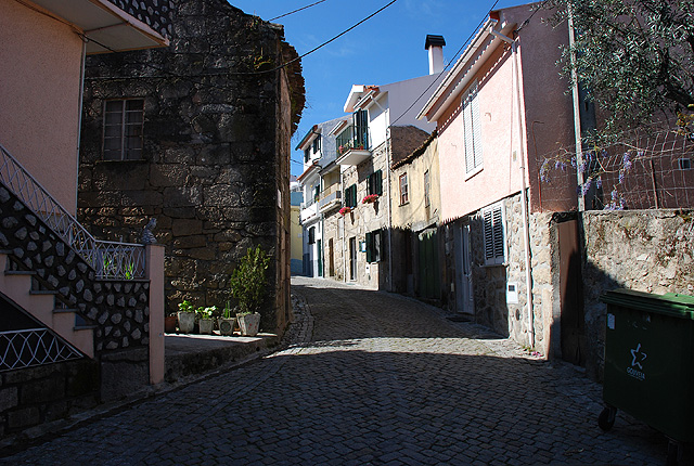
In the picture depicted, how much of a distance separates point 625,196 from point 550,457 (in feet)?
15.9

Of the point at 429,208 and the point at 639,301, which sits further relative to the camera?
the point at 429,208

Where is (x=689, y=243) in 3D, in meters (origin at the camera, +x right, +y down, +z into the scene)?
(3.71, 0.11, 5.43)

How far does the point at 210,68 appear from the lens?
28.7 ft

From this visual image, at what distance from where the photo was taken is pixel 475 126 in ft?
32.8

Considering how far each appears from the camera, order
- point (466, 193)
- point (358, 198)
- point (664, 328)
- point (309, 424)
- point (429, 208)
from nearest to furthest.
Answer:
point (664, 328) < point (309, 424) < point (466, 193) < point (429, 208) < point (358, 198)

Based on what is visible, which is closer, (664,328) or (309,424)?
(664,328)

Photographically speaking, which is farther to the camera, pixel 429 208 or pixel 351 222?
pixel 351 222

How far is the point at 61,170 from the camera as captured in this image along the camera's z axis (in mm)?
5953

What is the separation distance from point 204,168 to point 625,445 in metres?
7.13

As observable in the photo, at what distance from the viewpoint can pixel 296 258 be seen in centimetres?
3966

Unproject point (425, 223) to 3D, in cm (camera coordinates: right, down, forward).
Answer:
(233, -27, 1481)

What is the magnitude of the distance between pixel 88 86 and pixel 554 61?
25.6 ft

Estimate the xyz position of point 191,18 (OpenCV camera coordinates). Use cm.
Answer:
(-272, -375, 876)

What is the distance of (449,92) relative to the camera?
37.1 ft

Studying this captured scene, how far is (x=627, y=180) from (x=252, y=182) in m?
5.82

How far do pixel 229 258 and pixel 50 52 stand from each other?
3.93 m

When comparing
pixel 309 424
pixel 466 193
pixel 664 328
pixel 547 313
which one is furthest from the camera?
pixel 466 193

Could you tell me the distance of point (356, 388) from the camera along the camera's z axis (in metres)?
5.45

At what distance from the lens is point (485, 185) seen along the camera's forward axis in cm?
961

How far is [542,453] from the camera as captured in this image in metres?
3.71

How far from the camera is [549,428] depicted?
4.28m

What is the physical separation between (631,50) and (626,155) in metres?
1.33
